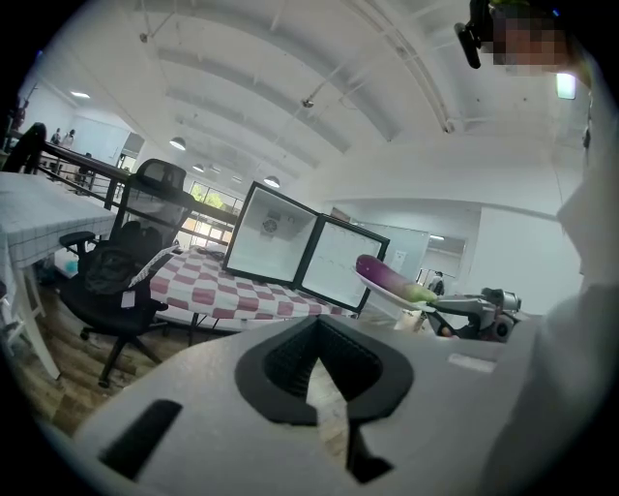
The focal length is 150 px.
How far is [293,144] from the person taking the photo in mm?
3792

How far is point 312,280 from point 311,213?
0.40 meters

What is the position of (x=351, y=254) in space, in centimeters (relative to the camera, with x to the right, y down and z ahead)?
(22.2, 4.4, 83.0)

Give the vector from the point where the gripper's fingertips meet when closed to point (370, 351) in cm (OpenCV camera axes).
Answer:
(2.0, -0.2, -5.0)

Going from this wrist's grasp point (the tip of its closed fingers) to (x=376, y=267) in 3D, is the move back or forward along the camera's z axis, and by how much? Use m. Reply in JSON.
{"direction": "forward", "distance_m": 0.103}

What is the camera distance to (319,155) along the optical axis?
399.7 cm

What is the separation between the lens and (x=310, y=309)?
0.77 metres

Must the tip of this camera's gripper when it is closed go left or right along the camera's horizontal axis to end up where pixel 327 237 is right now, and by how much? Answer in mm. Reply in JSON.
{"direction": "right", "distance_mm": 74}

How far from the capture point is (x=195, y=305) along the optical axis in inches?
17.86

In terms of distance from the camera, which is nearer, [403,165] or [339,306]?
[339,306]

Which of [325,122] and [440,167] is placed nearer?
[440,167]

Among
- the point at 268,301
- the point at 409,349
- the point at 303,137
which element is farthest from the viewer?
the point at 303,137

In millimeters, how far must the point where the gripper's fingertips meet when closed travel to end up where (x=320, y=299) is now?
827

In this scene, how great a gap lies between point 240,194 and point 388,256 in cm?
554.0

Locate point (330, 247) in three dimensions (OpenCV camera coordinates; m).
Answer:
(0.099, 0.005, 0.842)

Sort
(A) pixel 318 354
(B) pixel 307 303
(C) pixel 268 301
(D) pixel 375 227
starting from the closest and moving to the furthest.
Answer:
(A) pixel 318 354, (C) pixel 268 301, (B) pixel 307 303, (D) pixel 375 227

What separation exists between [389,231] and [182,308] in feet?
15.40

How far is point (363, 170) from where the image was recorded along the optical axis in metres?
2.93

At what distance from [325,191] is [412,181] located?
7.546 ft

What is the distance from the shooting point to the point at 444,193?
1566 mm

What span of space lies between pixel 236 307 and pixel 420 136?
3.56 metres

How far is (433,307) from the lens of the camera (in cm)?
16.9

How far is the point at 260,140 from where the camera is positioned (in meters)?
3.70

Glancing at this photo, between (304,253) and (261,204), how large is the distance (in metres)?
0.42

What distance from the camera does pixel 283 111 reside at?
2.66 meters

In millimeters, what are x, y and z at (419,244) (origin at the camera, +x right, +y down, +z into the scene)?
(2836, -55, 3422)

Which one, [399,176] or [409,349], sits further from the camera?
[399,176]
